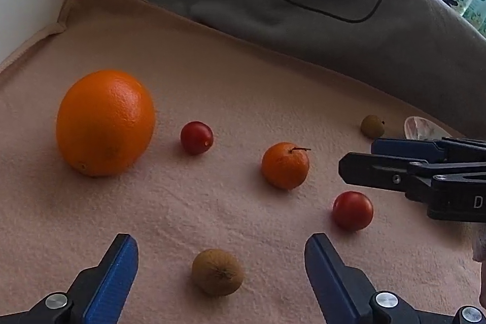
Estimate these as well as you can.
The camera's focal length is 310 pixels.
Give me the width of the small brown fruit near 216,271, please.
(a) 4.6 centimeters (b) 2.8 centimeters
(b)
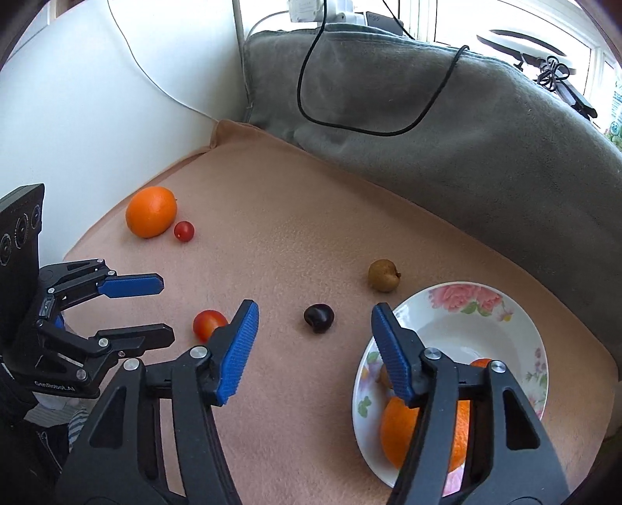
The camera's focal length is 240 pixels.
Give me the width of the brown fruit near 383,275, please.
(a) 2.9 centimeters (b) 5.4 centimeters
(a)
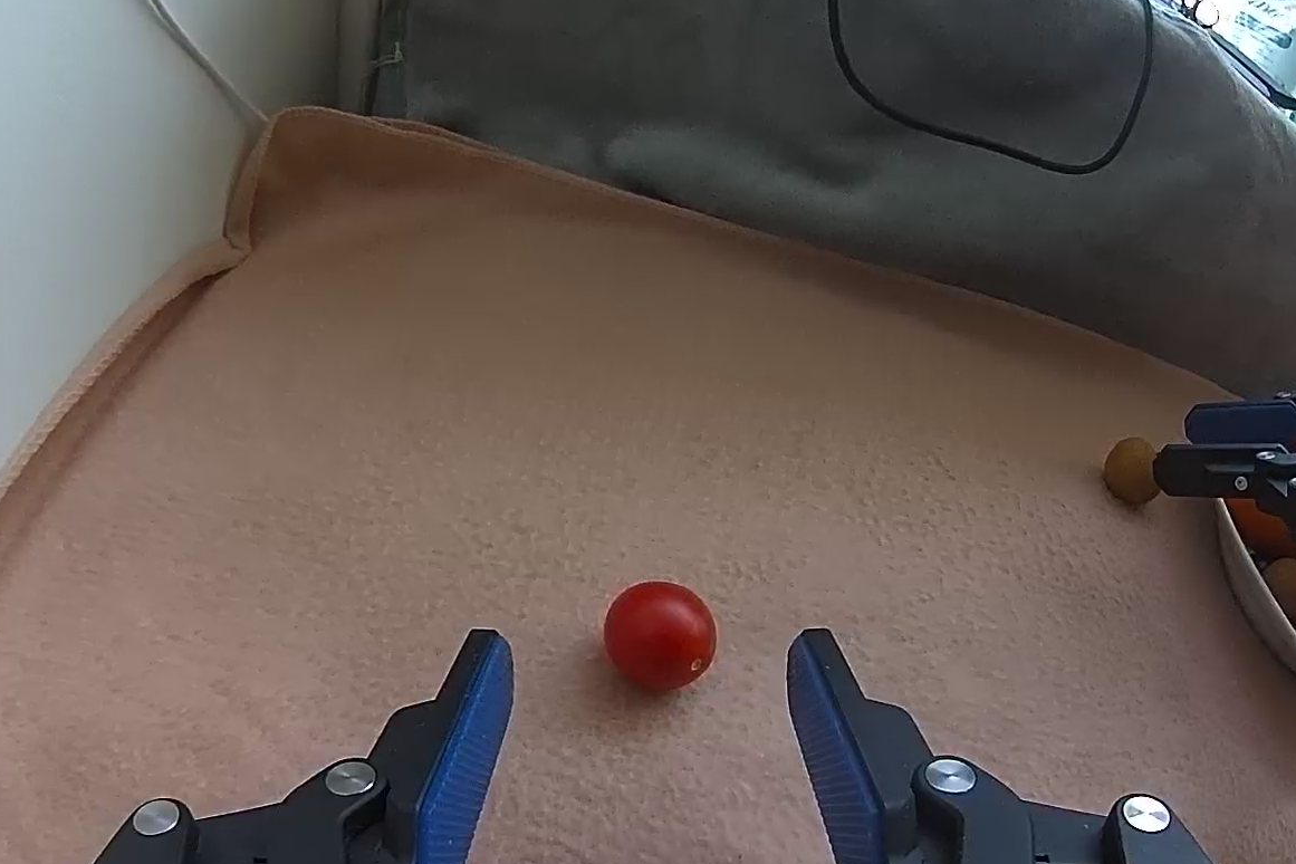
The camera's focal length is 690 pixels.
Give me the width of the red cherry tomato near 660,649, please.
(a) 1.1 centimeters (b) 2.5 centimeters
(b)
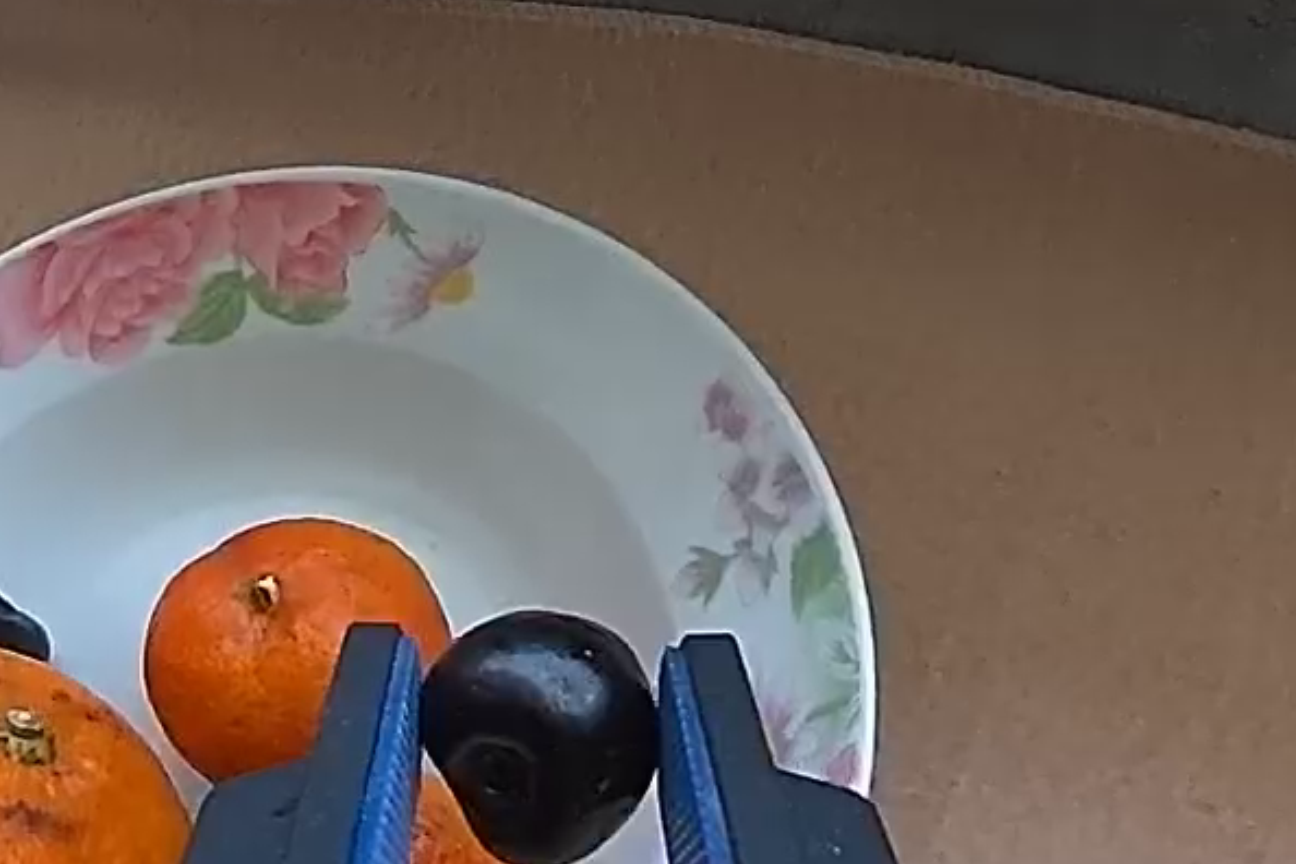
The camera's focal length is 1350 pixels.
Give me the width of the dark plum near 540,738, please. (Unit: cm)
2.0 centimeters
